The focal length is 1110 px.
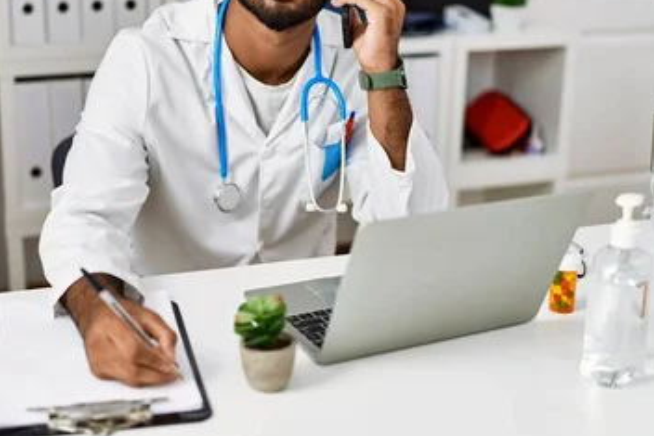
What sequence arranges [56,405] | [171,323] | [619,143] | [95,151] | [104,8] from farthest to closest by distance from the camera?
[619,143]
[104,8]
[95,151]
[171,323]
[56,405]

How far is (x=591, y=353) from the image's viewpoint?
1266 millimetres

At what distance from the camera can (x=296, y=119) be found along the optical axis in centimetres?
180

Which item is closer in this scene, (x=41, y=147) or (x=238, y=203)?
(x=238, y=203)

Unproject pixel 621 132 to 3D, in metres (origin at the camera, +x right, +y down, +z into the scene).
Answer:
(1.01, -0.29, 3.84)

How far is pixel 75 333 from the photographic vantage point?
1.31m

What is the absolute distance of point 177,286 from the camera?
147 cm

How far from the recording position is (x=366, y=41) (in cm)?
163

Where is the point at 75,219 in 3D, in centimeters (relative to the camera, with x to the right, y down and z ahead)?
(-34, 0, 149)

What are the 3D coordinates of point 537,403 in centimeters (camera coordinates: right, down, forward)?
(22, 20, 120)

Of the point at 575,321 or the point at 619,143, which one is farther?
the point at 619,143

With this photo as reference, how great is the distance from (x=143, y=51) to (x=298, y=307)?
0.56 meters

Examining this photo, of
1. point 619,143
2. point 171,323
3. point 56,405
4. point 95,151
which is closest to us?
point 56,405

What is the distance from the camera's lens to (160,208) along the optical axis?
5.93 ft

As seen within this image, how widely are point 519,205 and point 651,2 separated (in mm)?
2763

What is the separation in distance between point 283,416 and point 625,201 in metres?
0.45

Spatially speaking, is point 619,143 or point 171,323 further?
point 619,143

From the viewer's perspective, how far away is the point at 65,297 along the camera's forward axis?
1360 mm

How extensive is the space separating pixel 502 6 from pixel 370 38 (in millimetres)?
1836

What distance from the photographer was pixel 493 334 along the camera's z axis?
4.49ft

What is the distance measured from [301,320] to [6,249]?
1.99 m

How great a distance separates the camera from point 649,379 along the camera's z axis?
4.17 ft

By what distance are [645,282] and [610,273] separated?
0.04 m
